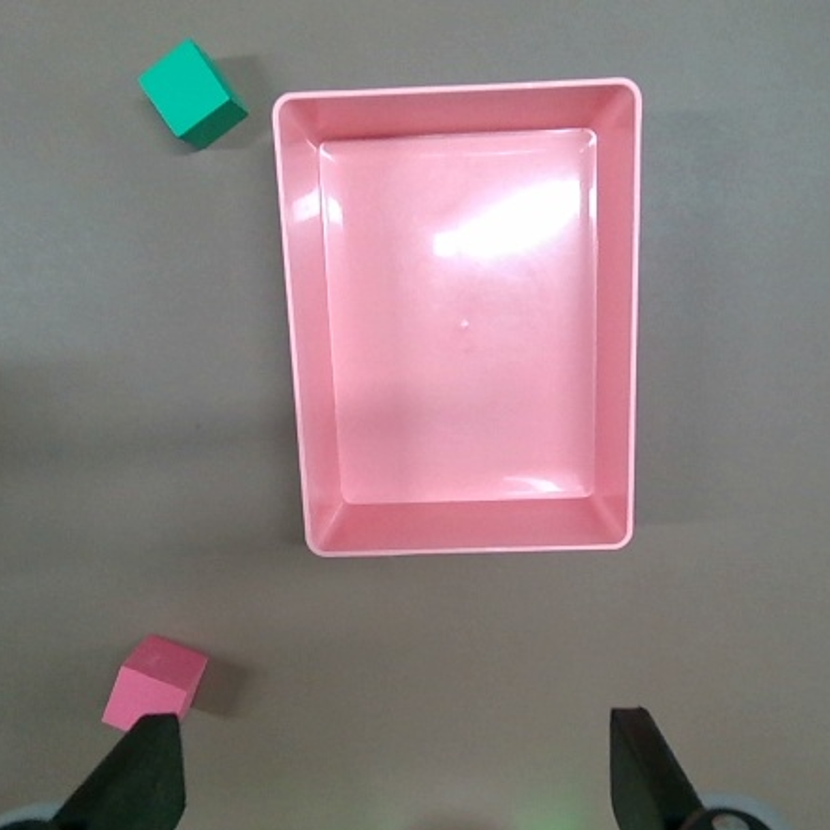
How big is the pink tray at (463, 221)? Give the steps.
Physical size ≈ 32.4 cm
Edges: (456, 86), (476, 551)
Apparent size = √((476 − 456)² + (551 − 86)²) = 465 px
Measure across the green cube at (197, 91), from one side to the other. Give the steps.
Physical size ≈ 5.2 cm
Edges: (164, 117), (221, 74)
Apparent size = √((221 − 164)² + (117 − 74)²) = 71 px
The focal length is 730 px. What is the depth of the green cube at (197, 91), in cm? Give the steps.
Distance = focal length × physical size ÷ apparent size = 730 × 5.2 ÷ 71 = 53.5 cm
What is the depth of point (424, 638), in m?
0.666
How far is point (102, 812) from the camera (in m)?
0.115
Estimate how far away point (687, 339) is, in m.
0.594
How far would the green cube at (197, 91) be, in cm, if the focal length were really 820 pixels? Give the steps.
Distance = focal length × physical size ÷ apparent size = 820 × 5.2 ÷ 71 = 60.1 cm
